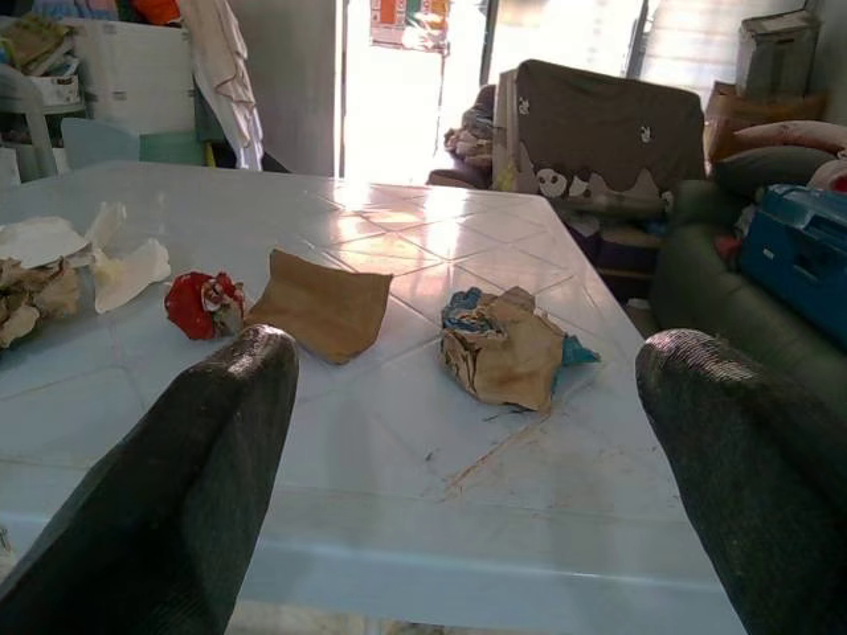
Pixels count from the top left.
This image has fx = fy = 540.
The small red scrap @ x=204, y=304 is roughly 2.0 in across.
The distance between the camera and the small red scrap @ x=204, y=304 comes out to 13.7 in.
